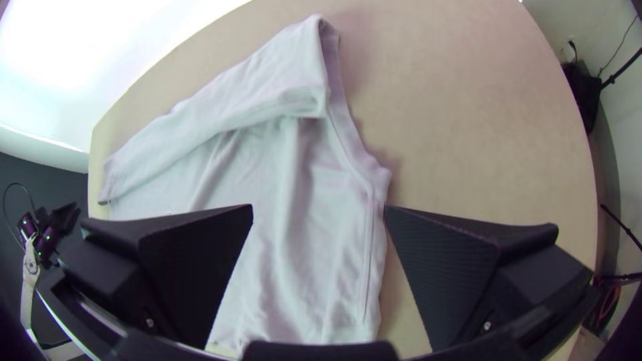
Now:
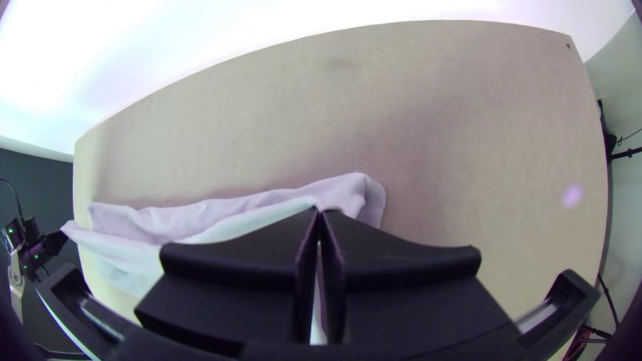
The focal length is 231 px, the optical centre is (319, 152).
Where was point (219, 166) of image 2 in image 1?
[233, 57]
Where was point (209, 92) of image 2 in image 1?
[226, 25]
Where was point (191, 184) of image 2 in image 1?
[211, 78]
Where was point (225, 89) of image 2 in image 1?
[238, 20]
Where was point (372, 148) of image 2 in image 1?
[328, 17]
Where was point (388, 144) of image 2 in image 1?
[338, 13]
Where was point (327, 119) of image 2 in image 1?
[301, 13]
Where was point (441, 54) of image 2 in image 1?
out of view
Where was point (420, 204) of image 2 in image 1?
[364, 34]
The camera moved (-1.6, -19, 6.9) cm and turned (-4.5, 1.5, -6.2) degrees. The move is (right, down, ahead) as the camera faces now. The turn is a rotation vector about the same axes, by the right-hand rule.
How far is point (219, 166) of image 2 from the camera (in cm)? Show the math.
Match in image 1: (233, 57)
Lens distortion: too large to triangulate
Depth ≈ 21.7 cm
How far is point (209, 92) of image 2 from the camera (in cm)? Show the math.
Match in image 1: (226, 25)
Lens distortion: too large to triangulate
Depth ≈ 23.5 cm
